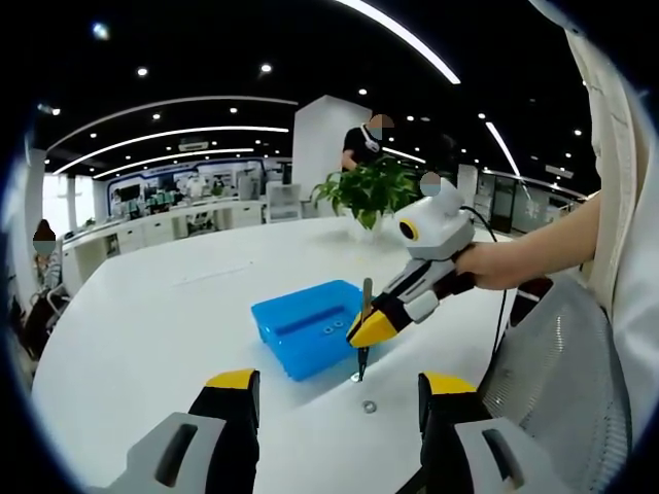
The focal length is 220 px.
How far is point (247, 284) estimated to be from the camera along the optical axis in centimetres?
46.1

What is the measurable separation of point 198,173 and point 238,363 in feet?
18.50

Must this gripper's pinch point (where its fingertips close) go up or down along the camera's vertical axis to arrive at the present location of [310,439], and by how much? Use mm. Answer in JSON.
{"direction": "down", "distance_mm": 108}

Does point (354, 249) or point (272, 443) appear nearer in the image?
point (272, 443)

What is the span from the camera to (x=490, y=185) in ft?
13.69

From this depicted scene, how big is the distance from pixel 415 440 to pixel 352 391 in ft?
0.31

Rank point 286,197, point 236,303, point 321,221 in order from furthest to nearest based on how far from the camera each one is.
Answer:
point 286,197 > point 321,221 > point 236,303

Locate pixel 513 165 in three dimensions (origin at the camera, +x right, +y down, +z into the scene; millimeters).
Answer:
(3613, -2172, 3116)

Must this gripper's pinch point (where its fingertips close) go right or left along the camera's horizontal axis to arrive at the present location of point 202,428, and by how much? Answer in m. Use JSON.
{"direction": "left", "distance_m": 0.049}

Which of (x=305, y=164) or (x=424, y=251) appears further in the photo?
(x=305, y=164)

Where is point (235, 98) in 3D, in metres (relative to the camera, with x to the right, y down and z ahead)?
(-1.786, -2.852, 2.470)

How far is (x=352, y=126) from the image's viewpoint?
291.2cm

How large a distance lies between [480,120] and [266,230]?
401.7cm

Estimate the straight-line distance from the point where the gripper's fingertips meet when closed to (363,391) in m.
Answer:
0.14

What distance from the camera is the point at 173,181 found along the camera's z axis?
3682 mm

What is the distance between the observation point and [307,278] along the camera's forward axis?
1.666 ft

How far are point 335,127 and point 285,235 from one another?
2.73m

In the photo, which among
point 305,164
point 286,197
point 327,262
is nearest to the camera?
point 327,262

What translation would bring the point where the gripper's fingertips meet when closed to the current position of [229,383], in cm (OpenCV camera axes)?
(-5.6, -0.5, -3.4)

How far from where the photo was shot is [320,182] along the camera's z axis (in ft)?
9.78

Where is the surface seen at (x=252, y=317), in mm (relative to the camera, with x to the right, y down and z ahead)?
(-155, 86, 349)

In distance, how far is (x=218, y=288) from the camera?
0.43m

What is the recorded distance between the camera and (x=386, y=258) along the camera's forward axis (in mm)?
665

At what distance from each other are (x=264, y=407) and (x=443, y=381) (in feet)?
0.64

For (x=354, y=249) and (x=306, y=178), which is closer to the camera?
(x=354, y=249)

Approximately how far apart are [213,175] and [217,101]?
6.959 feet

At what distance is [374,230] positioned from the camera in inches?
31.54
